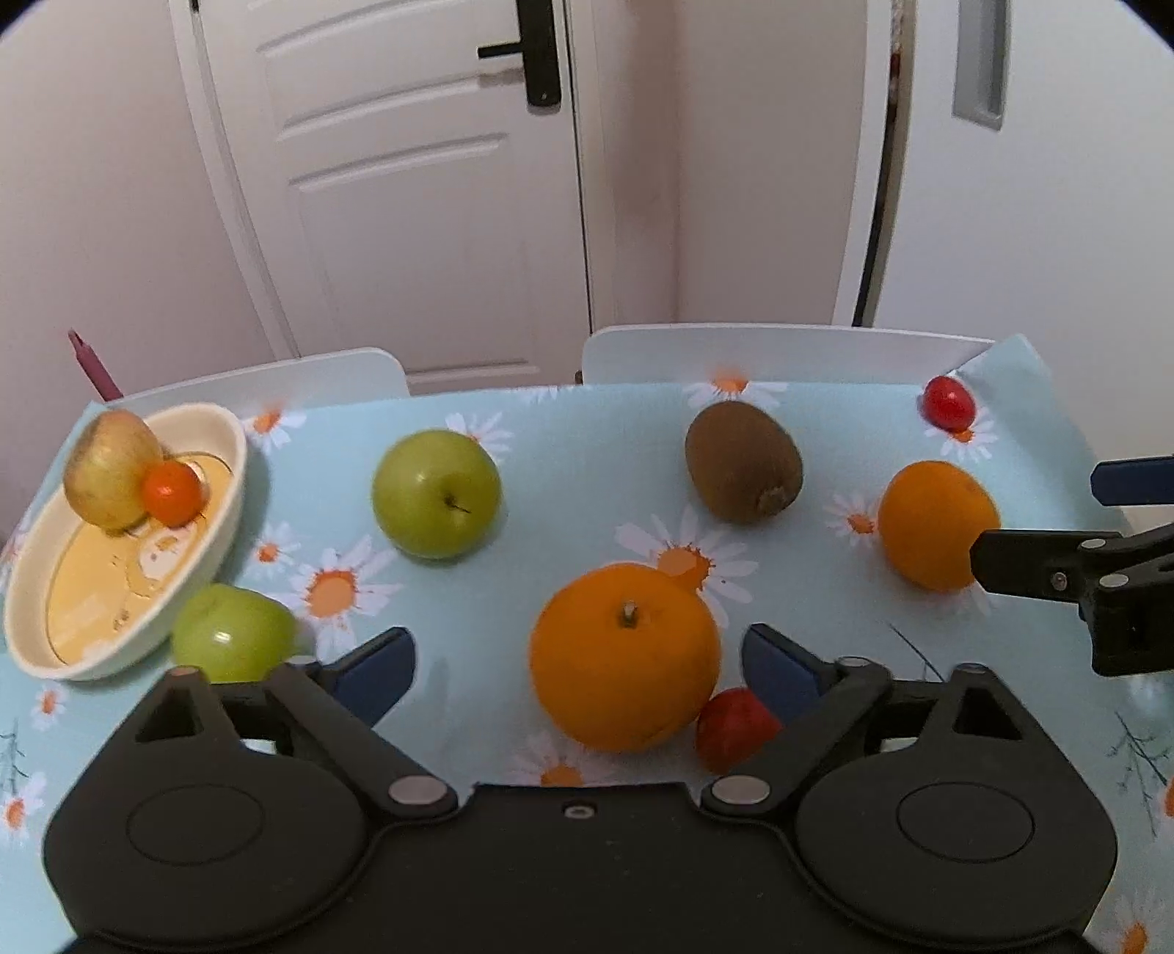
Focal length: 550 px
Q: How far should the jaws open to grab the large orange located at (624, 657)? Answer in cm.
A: approximately 5.8 centimeters
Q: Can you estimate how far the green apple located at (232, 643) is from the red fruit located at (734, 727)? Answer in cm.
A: approximately 16.9 centimeters
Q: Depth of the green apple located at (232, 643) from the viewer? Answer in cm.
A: approximately 15.9 centimeters
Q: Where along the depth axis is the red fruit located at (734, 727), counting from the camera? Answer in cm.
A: approximately 15.1 centimeters
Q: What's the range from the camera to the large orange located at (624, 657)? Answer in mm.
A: approximately 149 millimeters
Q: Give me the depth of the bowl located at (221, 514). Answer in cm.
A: approximately 21.3 centimeters
